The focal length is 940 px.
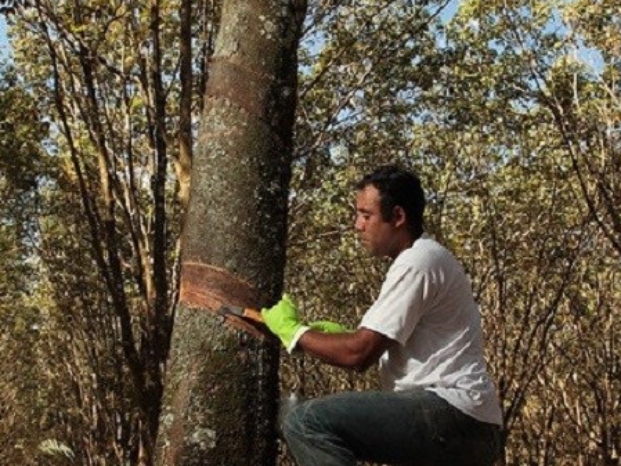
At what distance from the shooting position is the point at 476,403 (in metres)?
3.33

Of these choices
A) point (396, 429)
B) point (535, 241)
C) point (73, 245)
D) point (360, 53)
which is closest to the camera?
point (396, 429)

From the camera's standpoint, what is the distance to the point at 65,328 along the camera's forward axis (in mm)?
25618

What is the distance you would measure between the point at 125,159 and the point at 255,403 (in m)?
9.25

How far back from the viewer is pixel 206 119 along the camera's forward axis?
3.92 metres

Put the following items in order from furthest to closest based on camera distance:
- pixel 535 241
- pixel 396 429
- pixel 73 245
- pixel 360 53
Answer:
pixel 73 245 > pixel 535 241 > pixel 360 53 > pixel 396 429

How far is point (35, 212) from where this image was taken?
21.0m

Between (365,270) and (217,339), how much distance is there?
53.6 ft

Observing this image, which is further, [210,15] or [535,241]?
[535,241]

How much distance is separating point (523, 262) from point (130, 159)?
29.6ft

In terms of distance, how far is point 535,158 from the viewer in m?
16.7

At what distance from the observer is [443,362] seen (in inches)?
134

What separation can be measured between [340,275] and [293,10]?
16.5m

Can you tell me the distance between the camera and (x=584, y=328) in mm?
20777

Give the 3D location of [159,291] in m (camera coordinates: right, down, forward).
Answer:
(-1.53, 0.59, 9.60)

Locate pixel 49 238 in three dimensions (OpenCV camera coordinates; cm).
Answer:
(-586, 12, 2127)

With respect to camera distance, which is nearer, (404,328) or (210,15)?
(404,328)

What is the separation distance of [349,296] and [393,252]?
16612 millimetres

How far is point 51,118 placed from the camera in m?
15.4

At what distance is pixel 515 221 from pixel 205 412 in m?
14.6

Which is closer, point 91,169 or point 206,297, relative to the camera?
point 206,297

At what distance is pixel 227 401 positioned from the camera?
354 centimetres

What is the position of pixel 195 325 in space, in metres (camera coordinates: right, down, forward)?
(-0.44, 0.36, 3.66)
